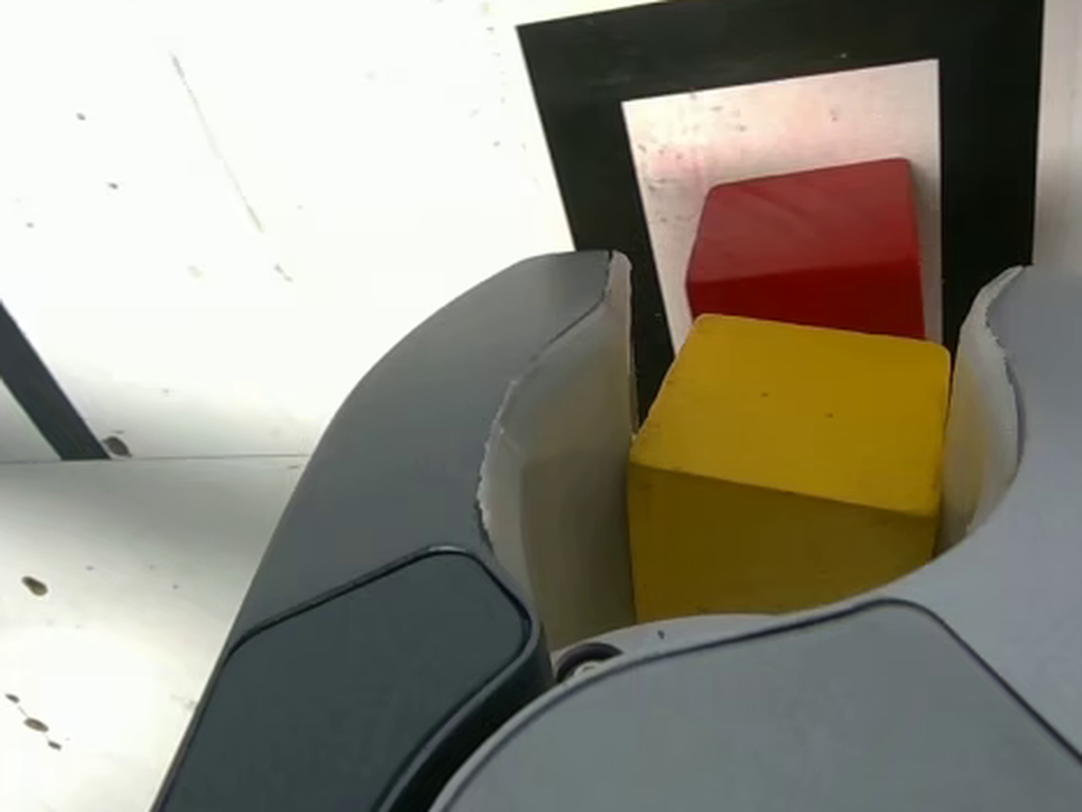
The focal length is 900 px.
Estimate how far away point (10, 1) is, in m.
0.195
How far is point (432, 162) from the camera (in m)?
0.199
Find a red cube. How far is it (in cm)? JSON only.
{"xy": [806, 245], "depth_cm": 16.1}
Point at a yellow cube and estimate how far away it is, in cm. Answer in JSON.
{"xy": [760, 534], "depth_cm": 11.3}
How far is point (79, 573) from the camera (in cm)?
32.6
